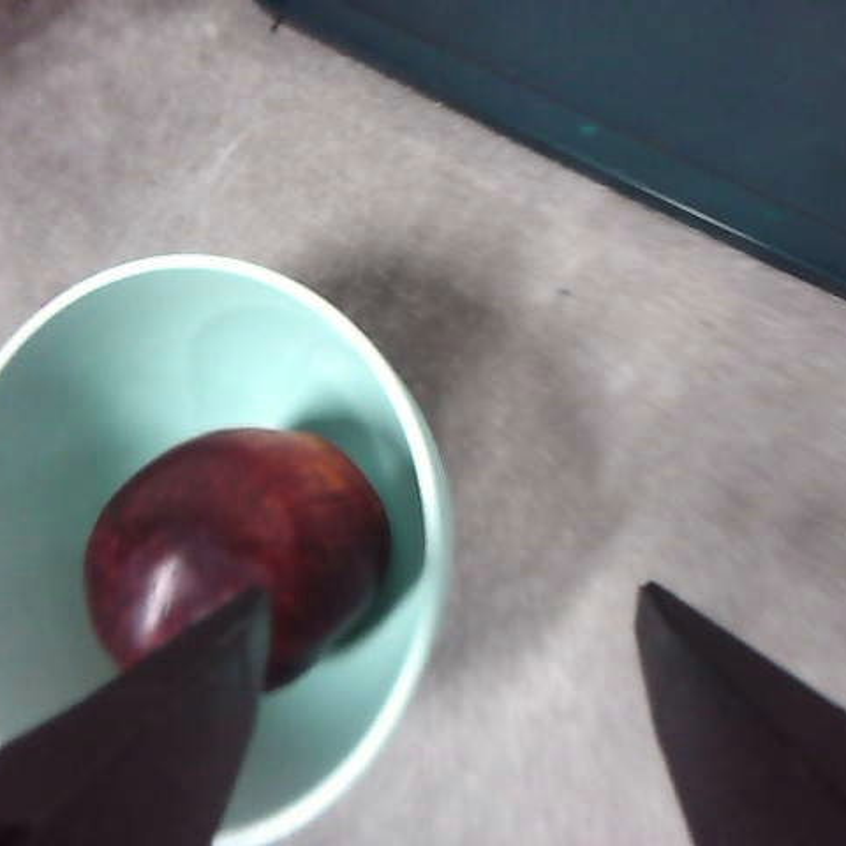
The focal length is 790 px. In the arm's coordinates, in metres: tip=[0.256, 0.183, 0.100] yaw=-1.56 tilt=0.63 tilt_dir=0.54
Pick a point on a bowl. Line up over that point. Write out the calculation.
Bowl: at (198, 379)
Going straight down, the gripper lands at: (555, 589)
Offset right in the picture ≈ -0.094 m
Offset up in the picture ≈ 0.054 m
Picture right, in the arm's axes = (cos(yaw), sin(yaw)) = (cos(-1.56), sin(-1.56)) = (0.011, -1.000)
Picture up, in the arm's axes = (-sin(yaw), cos(yaw)) = (1.000, 0.011)
Move = offset right × picture right + offset up × picture up = -0.094 × (0.011, -1.000) + 0.054 × (1.000, 0.011) = (0.053, 0.095) m
Target = tip + move = (0.256, 0.183) + (0.053, 0.095) = (0.309, 0.278) m
Length of the move = √(0.053² + 0.095²) = 0.109 m
Lined up already (within 0.02 m)? 0.109 ≥ 0.02, so no
